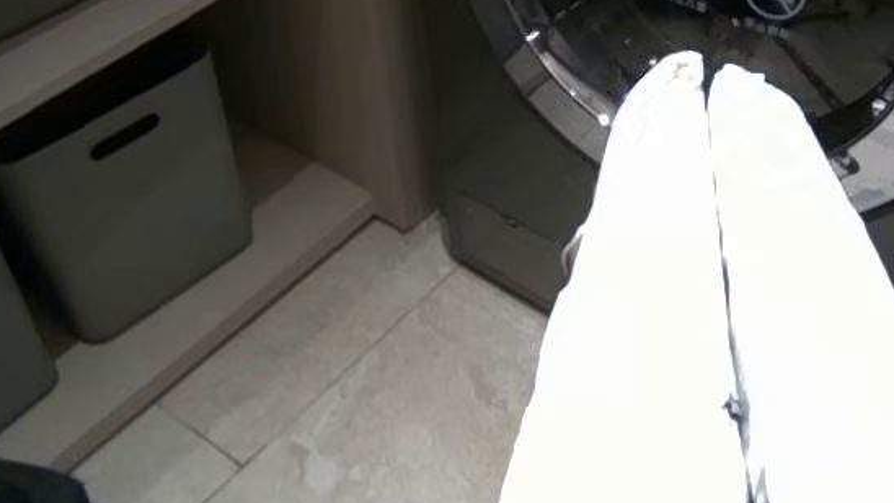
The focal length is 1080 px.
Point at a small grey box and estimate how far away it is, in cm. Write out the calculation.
Location: (110, 172)
Opposite edges: (26, 255), (225, 125)
Apparent size = sqrt((225 - 26)**2 + (255 - 125)**2) = 238 px
Real size ~ 24.0 cm
Distance = focal length * real size / apparent size = 1080 * 24.0 / 238 = 108.9 cm
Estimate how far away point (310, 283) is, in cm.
135.0
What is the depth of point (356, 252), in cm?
139.0
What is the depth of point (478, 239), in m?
1.310
